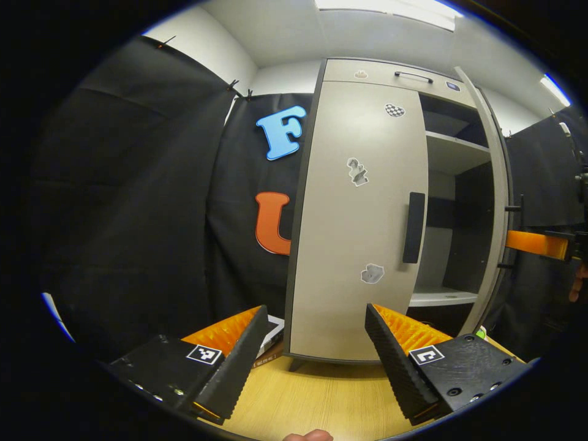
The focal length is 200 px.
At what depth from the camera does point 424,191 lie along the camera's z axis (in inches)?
12.62

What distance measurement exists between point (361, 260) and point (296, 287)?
15.1 centimetres

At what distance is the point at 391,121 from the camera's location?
0.339 metres

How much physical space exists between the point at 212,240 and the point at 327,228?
89.0 cm

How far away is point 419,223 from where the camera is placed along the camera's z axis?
30.3 cm

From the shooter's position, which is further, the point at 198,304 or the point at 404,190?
the point at 198,304

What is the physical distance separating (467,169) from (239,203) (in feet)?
3.442

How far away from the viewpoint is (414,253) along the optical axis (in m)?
0.304

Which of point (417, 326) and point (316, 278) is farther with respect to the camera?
point (316, 278)

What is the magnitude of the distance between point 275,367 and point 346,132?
2.566ft

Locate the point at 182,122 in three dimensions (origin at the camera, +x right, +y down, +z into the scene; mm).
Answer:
(-548, -514, 702)

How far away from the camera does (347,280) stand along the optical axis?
366mm

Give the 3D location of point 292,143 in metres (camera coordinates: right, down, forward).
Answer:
(-0.020, -0.469, 0.984)

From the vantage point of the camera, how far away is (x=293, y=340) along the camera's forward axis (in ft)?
1.310

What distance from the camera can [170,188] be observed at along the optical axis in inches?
30.00

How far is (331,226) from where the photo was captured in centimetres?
37.5

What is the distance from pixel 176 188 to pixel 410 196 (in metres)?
0.917

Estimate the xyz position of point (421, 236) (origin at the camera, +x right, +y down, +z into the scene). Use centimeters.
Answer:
(23.1, 3.2, 30.1)

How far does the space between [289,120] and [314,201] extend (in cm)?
84.7

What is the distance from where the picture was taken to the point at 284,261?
3.281 ft

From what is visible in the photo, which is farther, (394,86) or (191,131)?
(191,131)

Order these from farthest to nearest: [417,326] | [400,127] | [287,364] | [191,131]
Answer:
1. [191,131]
2. [287,364]
3. [400,127]
4. [417,326]

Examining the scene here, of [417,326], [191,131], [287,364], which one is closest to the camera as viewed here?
[417,326]
